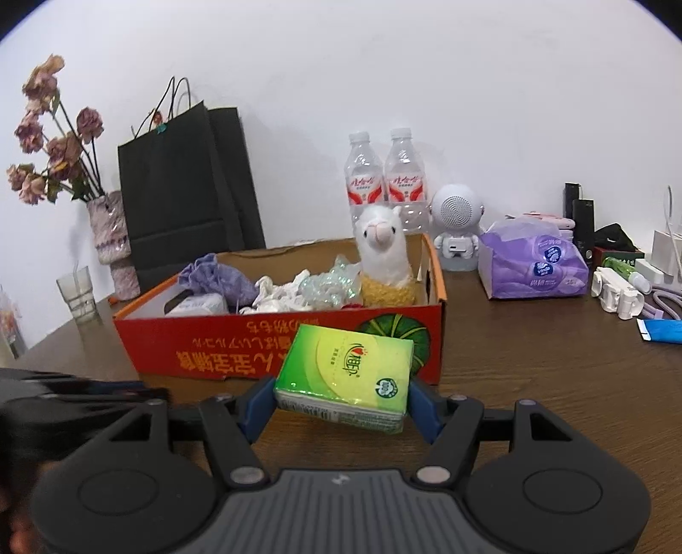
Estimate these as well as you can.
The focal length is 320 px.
Query: In this picture, how far from the camera is the spot at (285, 194) (cm)? Return JSON.
Result: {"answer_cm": 53.9}
Query: Which is further off, the spot at (281, 434) or the spot at (552, 81)? Return JSON.
Result: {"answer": "spot at (552, 81)"}
Query: Tell me the distance from the viewpoint to the spot at (310, 407). Use cm. Return JSON.
Result: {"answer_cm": 12.9}
Query: depth of the spot at (486, 348)
Use cm. Return JSON.
Result: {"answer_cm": 26.5}
